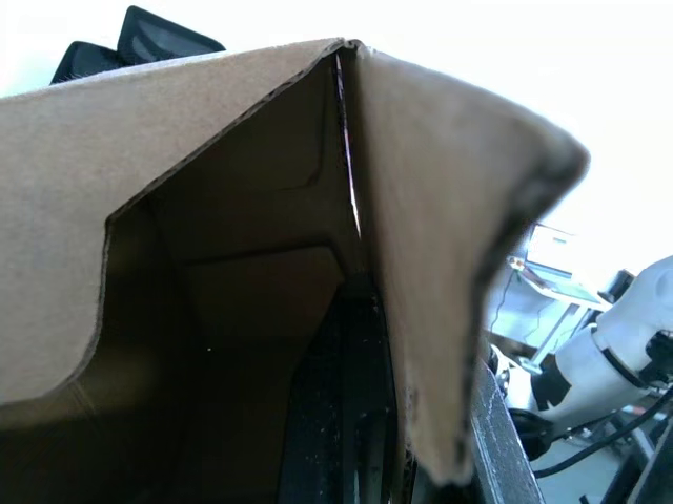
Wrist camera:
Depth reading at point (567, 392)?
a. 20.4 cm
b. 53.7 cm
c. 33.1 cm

c. 33.1 cm

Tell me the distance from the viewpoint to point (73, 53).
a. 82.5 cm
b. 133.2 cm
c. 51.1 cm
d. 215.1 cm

a. 82.5 cm

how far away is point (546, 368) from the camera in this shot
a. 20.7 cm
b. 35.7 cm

b. 35.7 cm

